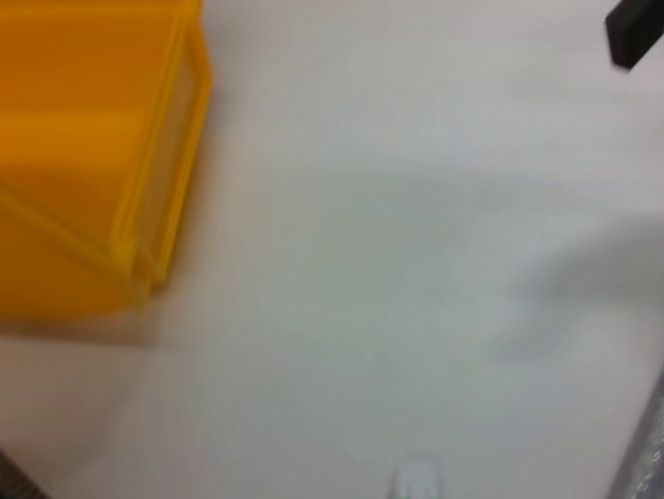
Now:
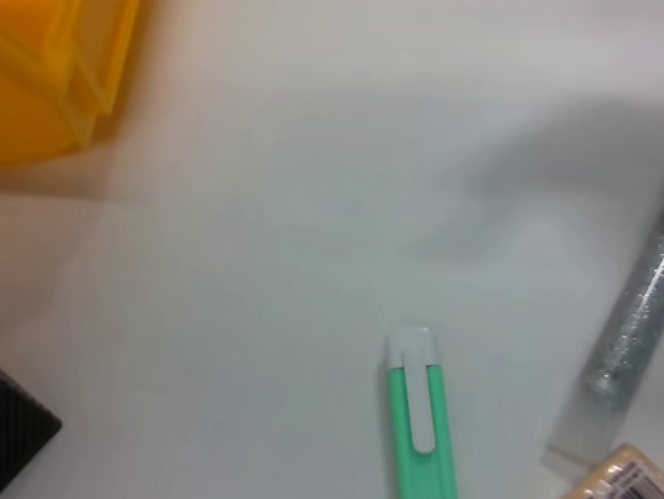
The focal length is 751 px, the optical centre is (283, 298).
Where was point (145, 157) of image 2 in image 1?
[193, 308]
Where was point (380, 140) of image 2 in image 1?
[404, 295]
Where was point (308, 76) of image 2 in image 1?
[339, 234]
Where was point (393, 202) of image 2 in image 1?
[417, 354]
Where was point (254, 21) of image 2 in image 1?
[290, 182]
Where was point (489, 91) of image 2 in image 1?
[502, 250]
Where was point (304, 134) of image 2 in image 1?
[336, 288]
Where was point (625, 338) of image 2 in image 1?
[631, 497]
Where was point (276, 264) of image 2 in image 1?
[311, 412]
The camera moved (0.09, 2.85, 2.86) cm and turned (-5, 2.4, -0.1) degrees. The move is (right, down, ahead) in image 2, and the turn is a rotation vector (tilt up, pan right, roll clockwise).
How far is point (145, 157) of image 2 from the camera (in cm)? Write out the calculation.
Same point in image 1: (193, 308)
Lens distortion: small
With the camera's turn undone = (193, 308) rotated by (5, -2.4, 0.1) degrees = (161, 242)
Parallax in y = 242 − 157 = 85 px
Pixels from centre = 242 − 298 = -56 px
Depth = (focal length × move down − pixels from centre × move ahead) ÷ parallax = (751 × 2.85 − (-56) × 2.86) ÷ 85 = (2140.35 − (-160.16)) ÷ 85 = 2300.51 ÷ 85 = 27.1 cm
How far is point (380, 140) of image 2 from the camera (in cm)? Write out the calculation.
Same point in image 1: (404, 295)
Lens distortion: small
With the camera's turn undone = (404, 295) rotated by (5, -2.4, 0.1) degrees = (372, 230)
Parallax in y = 230 − 140 = 90 px
Pixels from centre = 230 − 298 = -68 px
Depth = (focal length × move down − pixels from centre × move ahead) ÷ parallax = (751 × 2.85 − (-68) × 2.86) ÷ 90 = (2140.35 − (-194.48)) ÷ 90 = 2334.83 ÷ 90 = 25.9 cm
